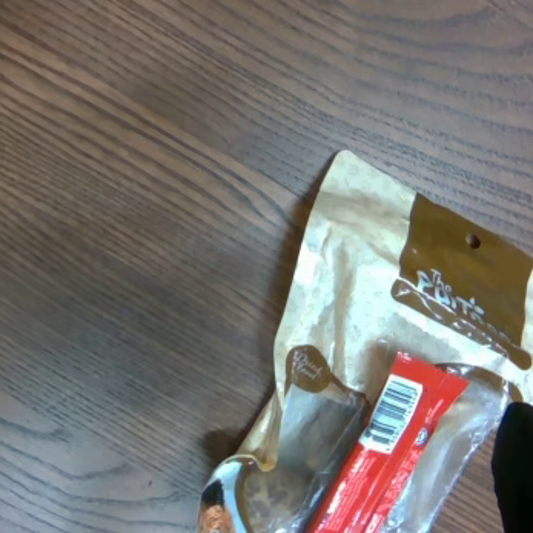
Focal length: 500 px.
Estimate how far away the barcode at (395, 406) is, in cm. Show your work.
Actual size ≈ 3.2 cm
Endpoints: (376, 449), (408, 380)
Size in the image = √((408 − 376)² + (449 − 380)²) = 76 px
Distance = focal length × actual size ÷ size in the image = 500 × 3.2 ÷ 76 = 21.1 cm
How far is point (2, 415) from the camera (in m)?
0.258
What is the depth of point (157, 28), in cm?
23.8
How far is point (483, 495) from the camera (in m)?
0.257
